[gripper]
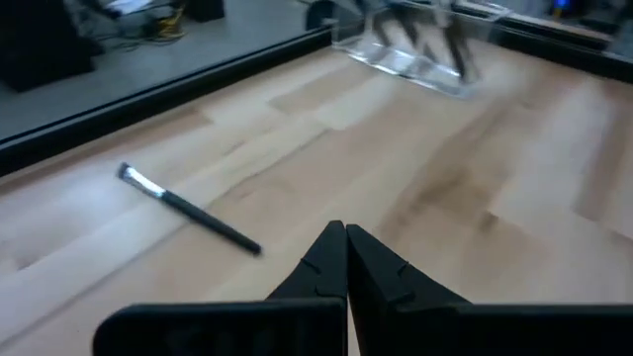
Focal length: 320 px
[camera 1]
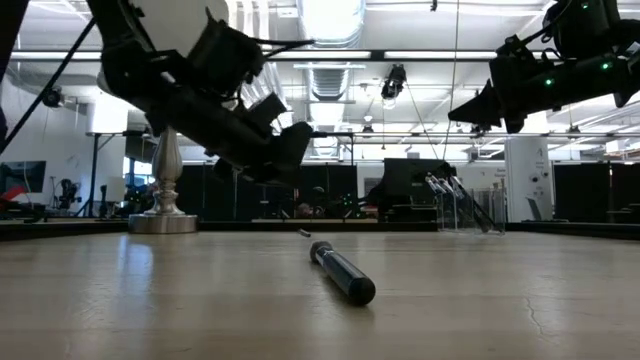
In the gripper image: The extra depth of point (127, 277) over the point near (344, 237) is 87 millimeters.
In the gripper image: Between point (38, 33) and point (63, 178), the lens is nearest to point (63, 178).
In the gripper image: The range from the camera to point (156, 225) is 204 millimeters.
